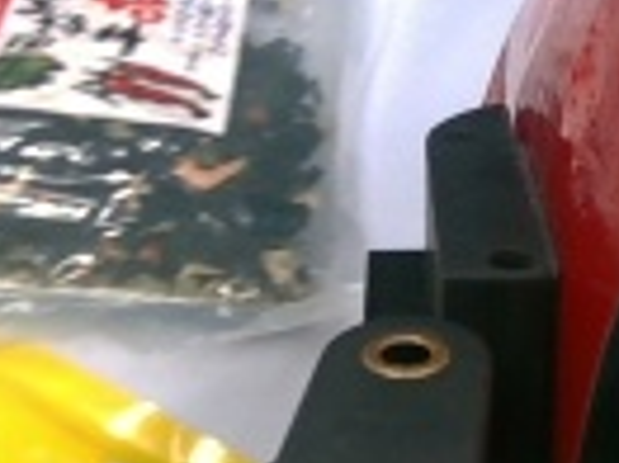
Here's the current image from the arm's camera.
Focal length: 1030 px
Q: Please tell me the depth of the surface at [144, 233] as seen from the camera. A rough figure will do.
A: I'd say 0.29 m.
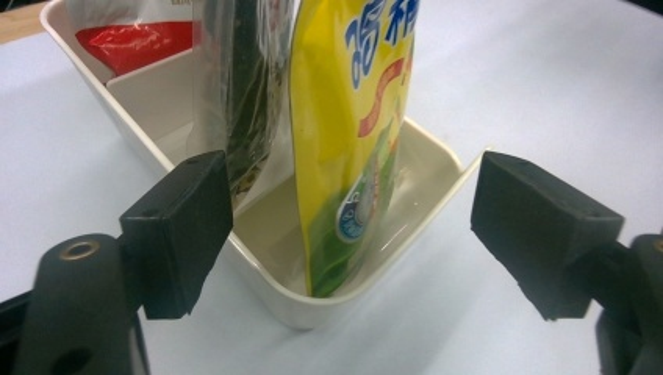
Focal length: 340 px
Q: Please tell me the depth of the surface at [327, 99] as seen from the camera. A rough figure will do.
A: I'd say 0.10 m.
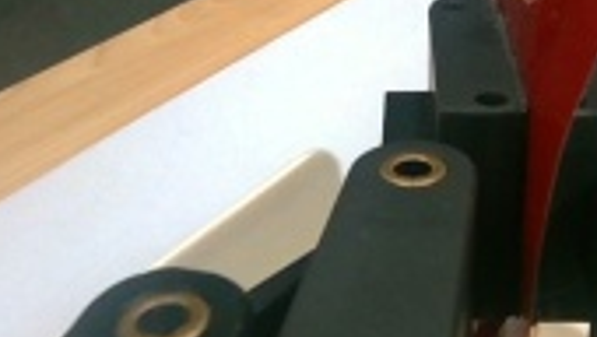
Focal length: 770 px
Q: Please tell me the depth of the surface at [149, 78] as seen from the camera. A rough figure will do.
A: I'd say 0.44 m.
